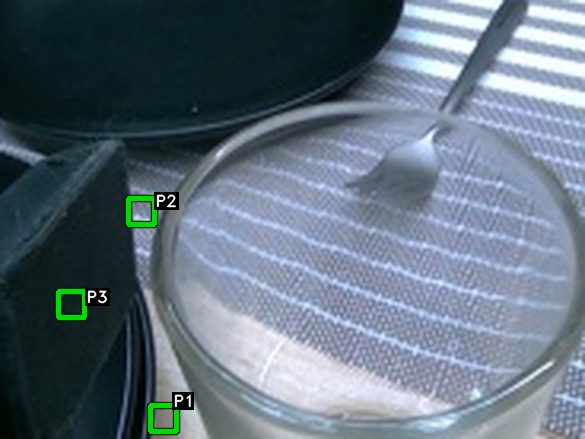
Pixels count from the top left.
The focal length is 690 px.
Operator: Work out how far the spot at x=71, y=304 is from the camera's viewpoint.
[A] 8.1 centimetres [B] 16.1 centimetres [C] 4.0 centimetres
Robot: A
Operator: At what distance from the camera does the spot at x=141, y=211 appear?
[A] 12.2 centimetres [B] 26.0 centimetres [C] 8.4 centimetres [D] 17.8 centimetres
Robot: B
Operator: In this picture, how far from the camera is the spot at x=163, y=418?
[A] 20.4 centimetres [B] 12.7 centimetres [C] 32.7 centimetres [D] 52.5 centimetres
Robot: A
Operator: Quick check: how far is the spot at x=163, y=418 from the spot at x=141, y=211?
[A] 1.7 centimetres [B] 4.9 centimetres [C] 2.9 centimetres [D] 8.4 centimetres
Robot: D
